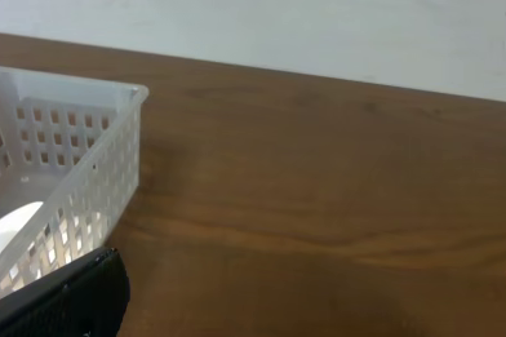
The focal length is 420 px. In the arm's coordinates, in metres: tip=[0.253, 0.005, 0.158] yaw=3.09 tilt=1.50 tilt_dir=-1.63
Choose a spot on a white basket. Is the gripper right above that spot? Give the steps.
White basket: at (25, 140)
Going straight down, the gripper lands: below the image
Error right in the image ~ -0.228 m
Error up in the image ~ 0.226 m
Image right, in the arm's axes = (cos(yaw), sin(yaw)) = (cos(3.09), sin(3.09)) = (-0.999, 0.052)
Image up, in the arm's axes = (-sin(yaw), cos(yaw)) = (-0.052, -0.999)
Move = error right * image right + error up * image up = -0.228 * (-0.999, 0.052) + 0.226 * (-0.052, -0.999) = (0.216, -0.238) m
New position = tip + move = (0.253, 0.005) + (0.216, -0.238) = (0.469, -0.233) m
Length of the move = sqrt(0.216**2 + (-0.238)**2) = 0.321 m
Lined up (within 0.02 m)? 0.321 >= 0.02, so no
